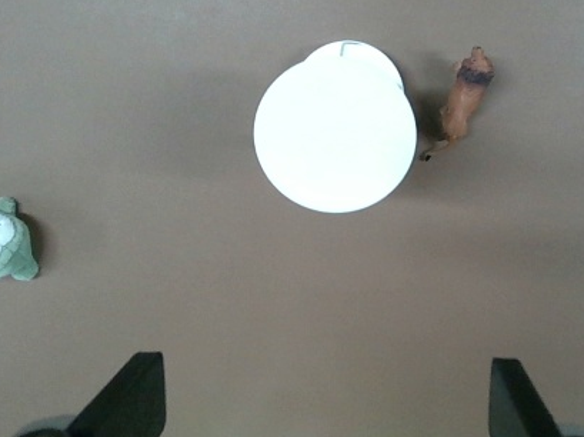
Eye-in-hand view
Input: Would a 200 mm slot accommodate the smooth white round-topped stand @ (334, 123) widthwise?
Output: Yes.
